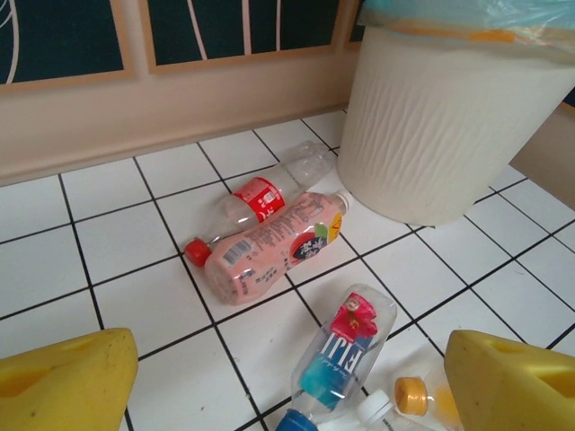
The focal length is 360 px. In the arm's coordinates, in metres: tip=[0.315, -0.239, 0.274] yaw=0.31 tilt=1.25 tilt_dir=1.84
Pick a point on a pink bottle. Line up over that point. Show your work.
Pink bottle: at (269, 247)
Where the gripper would land: below the image
Error right in the image ≈ 0.008 m
Error up in the image ≈ 0.200 m
Image right, in the arm's axes = (cos(yaw), sin(yaw)) = (cos(0.31), sin(0.31)) = (0.952, 0.305)
Image up, in the arm's axes = (-sin(yaw), cos(yaw)) = (-0.305, 0.952)
Move = error right * image right + error up * image up = 0.008 * (0.952, 0.305) + 0.200 * (-0.305, 0.952) = (-0.053, 0.193) m
Goal = tip + move = (0.315, -0.239) + (-0.053, 0.193) = (0.262, -0.046) m
Distance to move = sqrt((-0.053)^2 + 0.193^2) = 0.200 m
Already lined up (within 0.02 m)? 0.200 >= 0.02, so no
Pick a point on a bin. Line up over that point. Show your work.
Bin: at (449, 117)
Where the gripper would land: below the image
Error right in the image ≈ 0.180 m
Error up in the image ≈ 0.295 m
Image right, in the arm's axes = (cos(yaw), sin(yaw)) = (cos(0.31), sin(0.31)) = (0.952, 0.305)
Image up, in the arm's axes = (-sin(yaw), cos(yaw)) = (-0.305, 0.952)
Move = error right * image right + error up * image up = 0.180 * (0.952, 0.305) + 0.295 * (-0.305, 0.952) = (0.081, 0.336) m
Goal = tip + move = (0.315, -0.239) + (0.081, 0.336) = (0.396, 0.097) m
Distance to move = sqrt(0.081^2 + 0.336^2) = 0.346 m
Already lined up (within 0.02 m)? 0.346 >= 0.02, so no
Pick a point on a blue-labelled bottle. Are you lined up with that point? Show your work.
Blue-labelled bottle: at (346, 350)
Where the gripper would land: below the image
Error right in the image ≈ 0.080 m
Error up in the image ≈ 0.095 m
Image right, in the arm's axes = (cos(yaw), sin(yaw)) = (cos(0.31), sin(0.31)) = (0.952, 0.305)
Image up, in the arm's axes = (-sin(yaw), cos(yaw)) = (-0.305, 0.952)
Move = error right * image right + error up * image up = 0.080 * (0.952, 0.305) + 0.095 * (-0.305, 0.952) = (0.047, 0.115) m
Goal = tip + move = (0.315, -0.239) + (0.047, 0.115) = (0.362, -0.124) m
Distance to move = sqrt(0.047^2 + 0.115^2) = 0.124 m
Lined up (within 0.02 m)? 0.124 >= 0.02, so no
